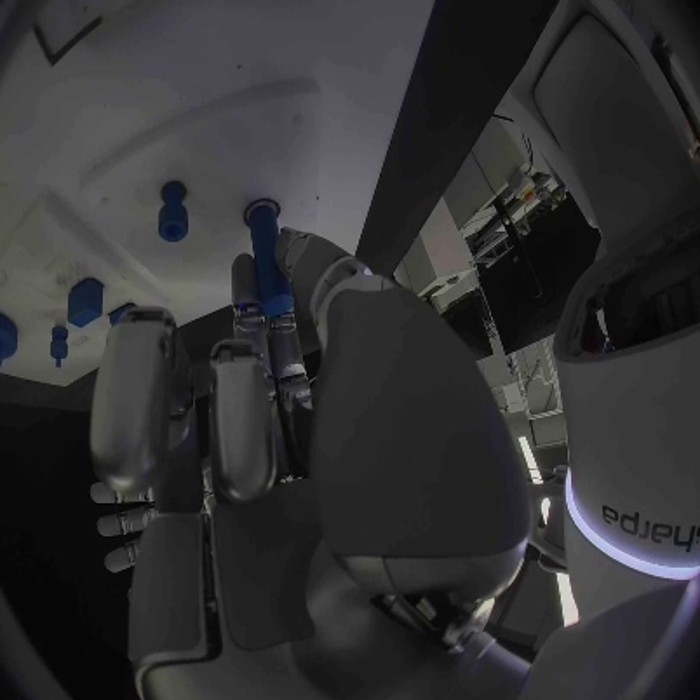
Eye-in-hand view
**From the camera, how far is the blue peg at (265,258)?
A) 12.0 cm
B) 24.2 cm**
A) 12.0 cm

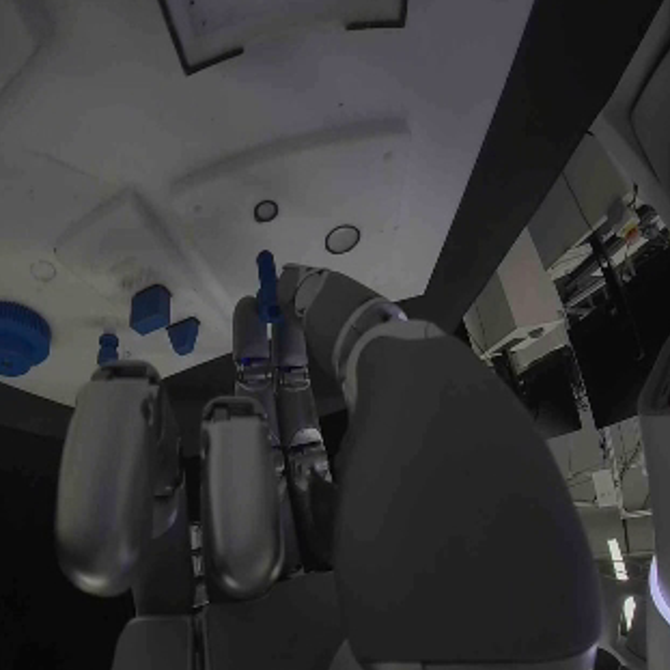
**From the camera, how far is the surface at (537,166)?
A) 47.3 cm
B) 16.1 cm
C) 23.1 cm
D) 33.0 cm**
B) 16.1 cm

